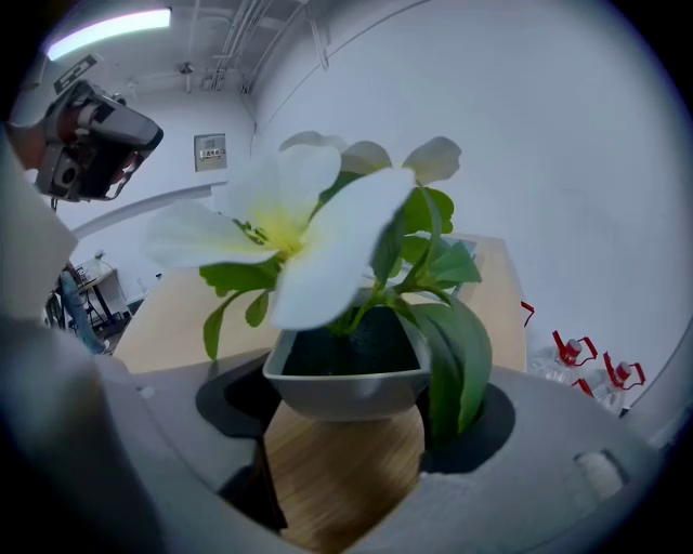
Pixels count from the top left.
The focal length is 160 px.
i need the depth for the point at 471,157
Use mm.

473

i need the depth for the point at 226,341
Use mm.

156

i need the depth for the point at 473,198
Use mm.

532

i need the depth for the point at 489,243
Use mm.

445

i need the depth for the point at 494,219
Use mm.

499

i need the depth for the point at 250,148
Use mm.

1798

